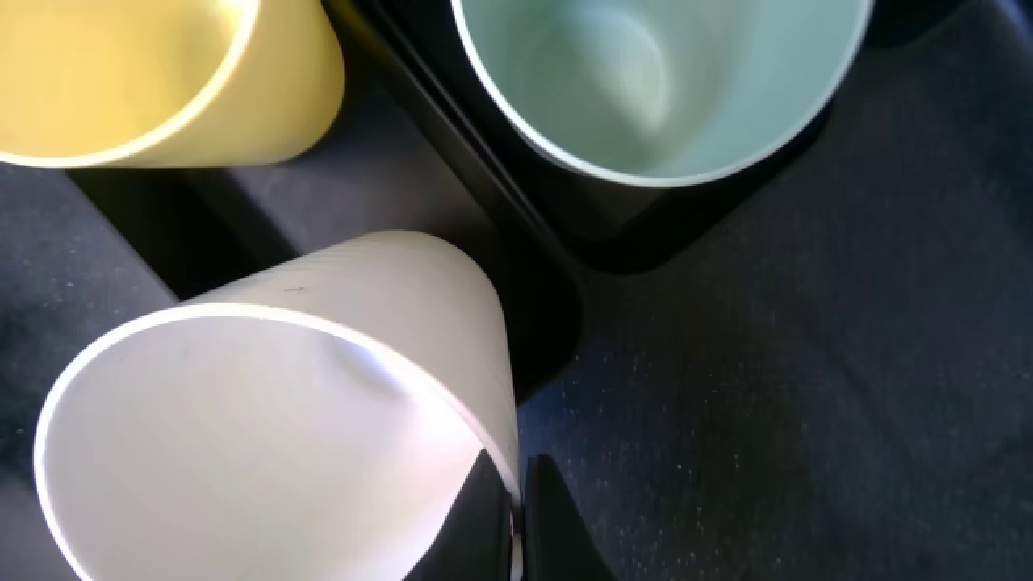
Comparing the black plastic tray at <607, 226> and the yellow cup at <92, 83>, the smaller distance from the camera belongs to the yellow cup.
